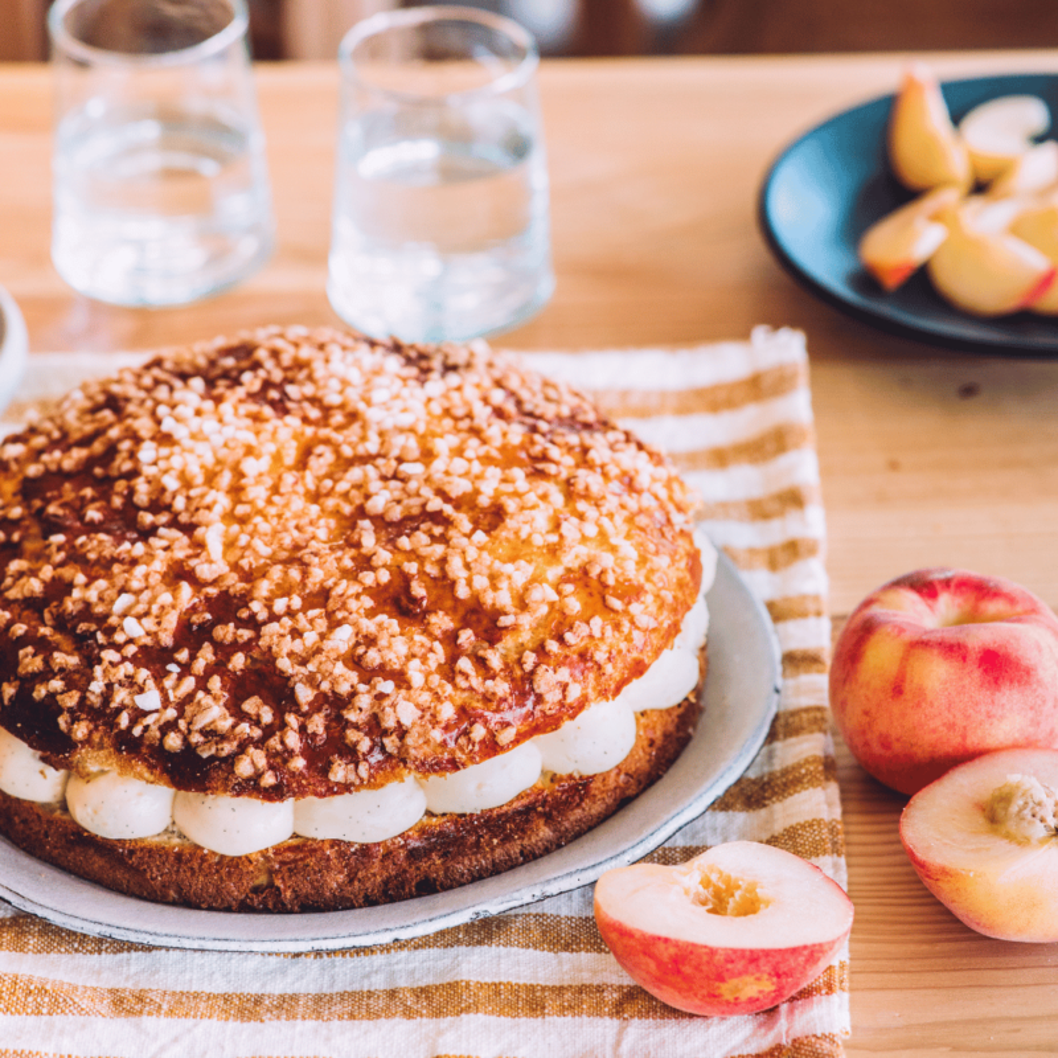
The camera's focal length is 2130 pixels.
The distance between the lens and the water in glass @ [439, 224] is 0.771 metres.
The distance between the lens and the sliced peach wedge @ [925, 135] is 0.827 metres.
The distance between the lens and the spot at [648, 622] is 0.597 metres.
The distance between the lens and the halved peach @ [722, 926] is 0.562 metres.
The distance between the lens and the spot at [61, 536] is 0.605 metres.
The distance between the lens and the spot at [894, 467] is 0.752 metres.
